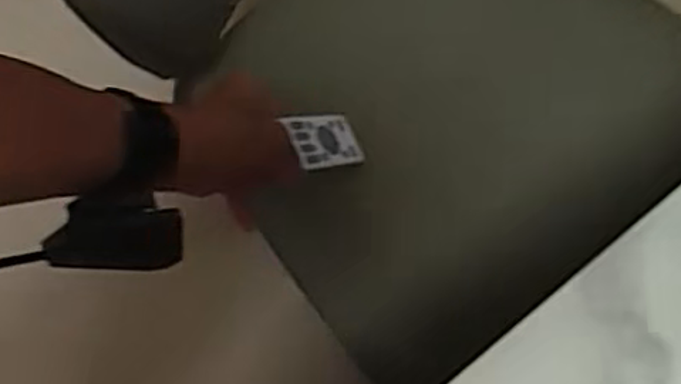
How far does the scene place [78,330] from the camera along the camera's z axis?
85.7 centimetres

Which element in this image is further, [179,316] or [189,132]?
[179,316]

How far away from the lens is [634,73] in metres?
0.73

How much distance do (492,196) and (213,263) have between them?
285mm

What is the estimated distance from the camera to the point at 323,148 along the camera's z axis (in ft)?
2.06

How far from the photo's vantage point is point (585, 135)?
0.76 meters

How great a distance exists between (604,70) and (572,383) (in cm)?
44.3

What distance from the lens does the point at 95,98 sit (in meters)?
0.43

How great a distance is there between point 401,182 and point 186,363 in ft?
0.95

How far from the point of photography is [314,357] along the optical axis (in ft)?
2.86

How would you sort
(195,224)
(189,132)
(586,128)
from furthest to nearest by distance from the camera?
(195,224), (586,128), (189,132)

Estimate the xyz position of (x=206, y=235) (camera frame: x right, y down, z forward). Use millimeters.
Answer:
(-133, 43, 848)

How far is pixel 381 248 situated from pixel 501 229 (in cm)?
11.4

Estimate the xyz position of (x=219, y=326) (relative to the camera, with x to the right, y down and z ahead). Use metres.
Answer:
(-0.123, 0.136, 0.871)

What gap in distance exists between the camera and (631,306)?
369 mm

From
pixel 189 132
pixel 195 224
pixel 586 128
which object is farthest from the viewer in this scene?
pixel 195 224

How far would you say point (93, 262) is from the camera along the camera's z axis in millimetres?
457

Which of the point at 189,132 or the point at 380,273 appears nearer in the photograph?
the point at 189,132

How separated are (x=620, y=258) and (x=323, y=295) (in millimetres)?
469

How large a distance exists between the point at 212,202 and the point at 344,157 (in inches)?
9.11

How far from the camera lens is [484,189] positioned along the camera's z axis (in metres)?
0.79

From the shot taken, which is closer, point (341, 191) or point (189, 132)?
point (189, 132)

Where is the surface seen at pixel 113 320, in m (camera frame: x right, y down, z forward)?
(-0.229, 0.129, 0.865)
